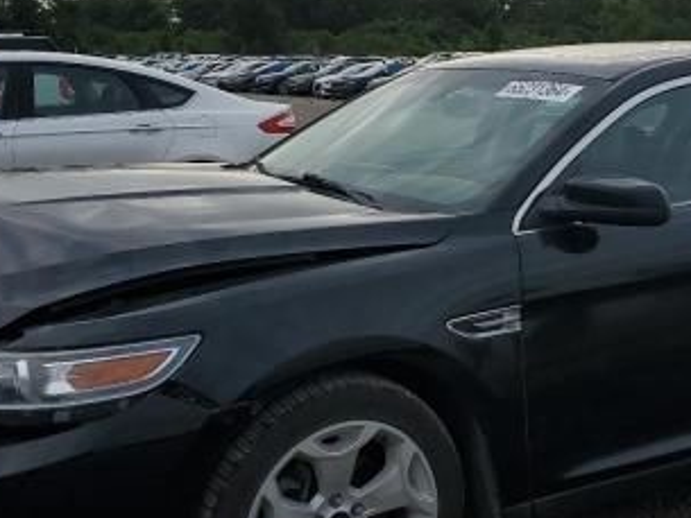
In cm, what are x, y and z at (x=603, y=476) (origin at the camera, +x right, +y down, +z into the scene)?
(75, 63, 330)

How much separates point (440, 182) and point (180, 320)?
41.6 inches

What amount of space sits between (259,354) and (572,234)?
100 centimetres

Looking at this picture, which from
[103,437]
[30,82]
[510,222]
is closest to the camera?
[103,437]

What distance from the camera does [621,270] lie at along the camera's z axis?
128 inches

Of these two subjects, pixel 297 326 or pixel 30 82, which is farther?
pixel 30 82

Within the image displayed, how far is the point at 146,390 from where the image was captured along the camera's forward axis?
106 inches

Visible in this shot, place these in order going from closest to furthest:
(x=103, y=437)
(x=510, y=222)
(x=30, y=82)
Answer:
(x=103, y=437)
(x=510, y=222)
(x=30, y=82)

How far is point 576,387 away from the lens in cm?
321

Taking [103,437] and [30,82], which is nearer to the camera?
[103,437]

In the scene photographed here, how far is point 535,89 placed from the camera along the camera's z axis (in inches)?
146

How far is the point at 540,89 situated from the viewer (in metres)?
3.69

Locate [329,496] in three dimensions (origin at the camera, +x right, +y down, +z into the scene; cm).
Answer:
(-4, 59, 293)

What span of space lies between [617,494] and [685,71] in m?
1.37

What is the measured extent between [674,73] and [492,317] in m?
1.16

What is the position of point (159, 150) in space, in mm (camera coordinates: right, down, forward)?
(-1249, -739, 7832)

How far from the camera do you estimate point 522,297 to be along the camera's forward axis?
3109 mm

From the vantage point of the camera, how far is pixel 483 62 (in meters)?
4.14

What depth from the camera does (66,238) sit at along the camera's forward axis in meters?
2.97

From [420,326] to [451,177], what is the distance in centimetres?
68

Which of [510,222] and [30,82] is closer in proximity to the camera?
[510,222]

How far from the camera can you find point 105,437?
265 cm

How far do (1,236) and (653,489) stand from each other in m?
2.00
